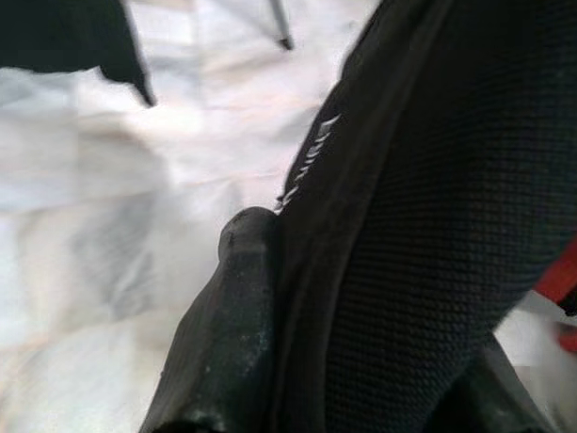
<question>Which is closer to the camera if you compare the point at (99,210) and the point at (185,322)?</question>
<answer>point at (185,322)</answer>
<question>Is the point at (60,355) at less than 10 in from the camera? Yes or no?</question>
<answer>No</answer>
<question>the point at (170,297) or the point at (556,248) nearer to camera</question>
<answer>point at (556,248)</answer>
